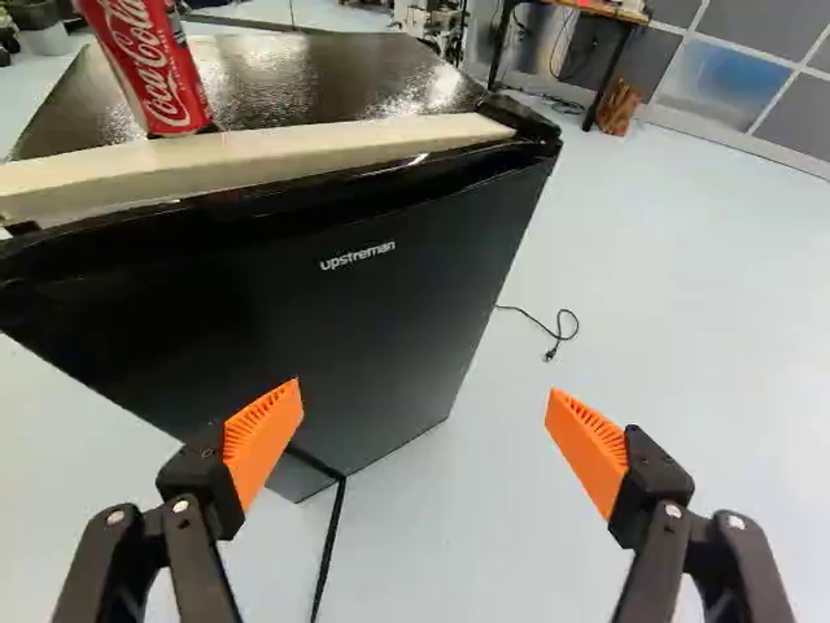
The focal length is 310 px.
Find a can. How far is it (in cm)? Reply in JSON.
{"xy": [153, 64], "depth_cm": 21.5}
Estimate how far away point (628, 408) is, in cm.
106.5
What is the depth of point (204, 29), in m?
3.110
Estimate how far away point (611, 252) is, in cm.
158.0
